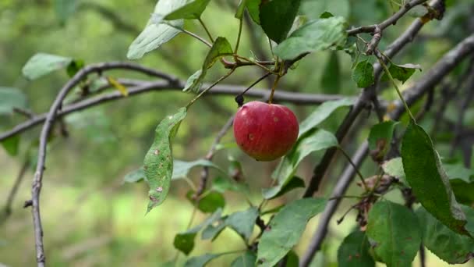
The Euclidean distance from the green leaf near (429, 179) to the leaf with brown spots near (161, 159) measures 19 cm.
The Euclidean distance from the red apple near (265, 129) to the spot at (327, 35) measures 11 cm.
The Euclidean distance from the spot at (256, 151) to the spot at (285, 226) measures 10 cm.
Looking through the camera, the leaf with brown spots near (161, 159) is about 57 cm away.
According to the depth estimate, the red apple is 60 cm from the camera.
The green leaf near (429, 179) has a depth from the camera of 58 cm.
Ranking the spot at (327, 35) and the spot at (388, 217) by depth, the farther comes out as the spot at (388, 217).
